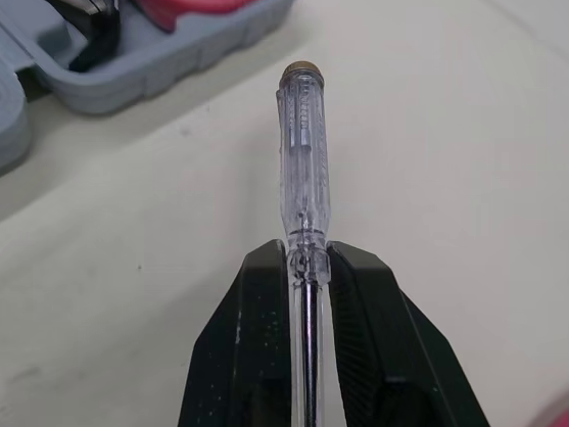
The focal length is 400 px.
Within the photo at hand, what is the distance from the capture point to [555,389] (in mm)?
134

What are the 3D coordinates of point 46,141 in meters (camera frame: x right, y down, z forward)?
(-0.078, -0.024, 0.129)

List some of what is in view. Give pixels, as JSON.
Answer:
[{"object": "clear screwdriver", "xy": [302, 148]}]

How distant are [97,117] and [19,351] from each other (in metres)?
0.078

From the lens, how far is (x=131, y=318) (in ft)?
0.371

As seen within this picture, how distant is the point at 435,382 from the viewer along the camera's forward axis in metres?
0.059

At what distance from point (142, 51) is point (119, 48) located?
0.019m

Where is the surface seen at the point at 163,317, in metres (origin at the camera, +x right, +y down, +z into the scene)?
(-0.036, 0.031, 0.115)

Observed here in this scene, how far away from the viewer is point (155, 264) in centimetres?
12.2

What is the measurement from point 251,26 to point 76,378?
0.455ft

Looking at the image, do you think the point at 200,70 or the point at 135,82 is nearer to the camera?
the point at 135,82

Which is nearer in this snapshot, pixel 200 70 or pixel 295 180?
pixel 295 180

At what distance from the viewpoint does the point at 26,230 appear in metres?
0.116

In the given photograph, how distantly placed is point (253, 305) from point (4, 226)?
91mm

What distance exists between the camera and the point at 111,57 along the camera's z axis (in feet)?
0.468

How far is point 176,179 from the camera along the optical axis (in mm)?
135

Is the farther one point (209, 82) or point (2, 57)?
point (209, 82)

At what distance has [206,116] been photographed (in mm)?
148
